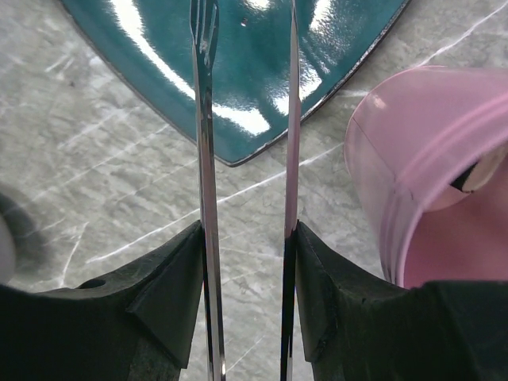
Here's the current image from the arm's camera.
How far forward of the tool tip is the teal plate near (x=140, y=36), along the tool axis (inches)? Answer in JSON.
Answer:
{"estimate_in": 5}
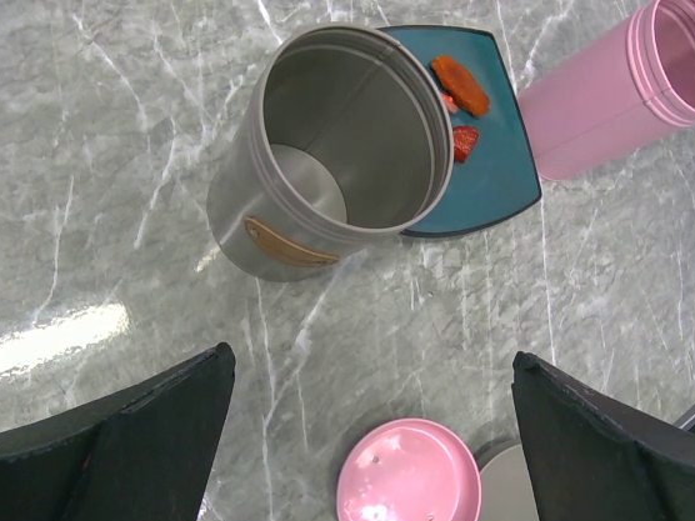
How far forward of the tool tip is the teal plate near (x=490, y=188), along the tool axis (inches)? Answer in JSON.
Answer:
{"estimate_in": 11}
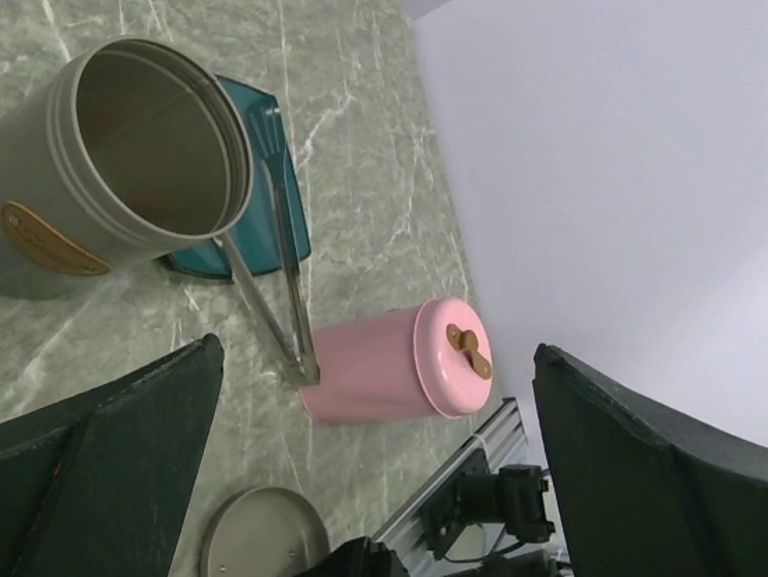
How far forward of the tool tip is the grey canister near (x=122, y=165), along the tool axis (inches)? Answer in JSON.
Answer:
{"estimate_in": 9}
